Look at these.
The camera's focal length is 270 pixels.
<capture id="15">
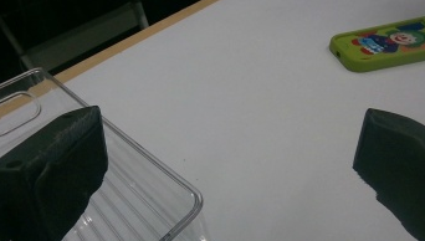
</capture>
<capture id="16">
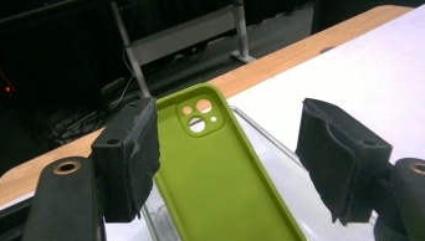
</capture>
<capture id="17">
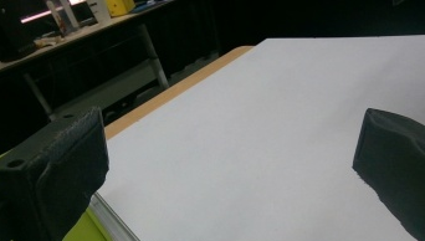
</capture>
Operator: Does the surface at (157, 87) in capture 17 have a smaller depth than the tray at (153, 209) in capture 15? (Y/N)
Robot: N
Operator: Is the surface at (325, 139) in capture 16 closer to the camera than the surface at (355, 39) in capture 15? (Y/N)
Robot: Y
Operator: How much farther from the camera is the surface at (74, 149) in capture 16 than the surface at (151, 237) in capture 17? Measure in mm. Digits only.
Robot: 126
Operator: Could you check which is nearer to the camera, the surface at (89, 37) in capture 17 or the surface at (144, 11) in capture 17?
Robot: surface at (89, 37) in capture 17
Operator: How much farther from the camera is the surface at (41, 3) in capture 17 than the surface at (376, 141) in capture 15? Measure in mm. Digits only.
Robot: 1328
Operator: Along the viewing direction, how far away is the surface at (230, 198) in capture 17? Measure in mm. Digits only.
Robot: 272
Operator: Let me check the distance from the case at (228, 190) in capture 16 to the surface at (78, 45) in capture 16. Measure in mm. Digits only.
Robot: 1451
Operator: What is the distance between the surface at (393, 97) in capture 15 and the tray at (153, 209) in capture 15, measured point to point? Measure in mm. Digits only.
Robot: 242
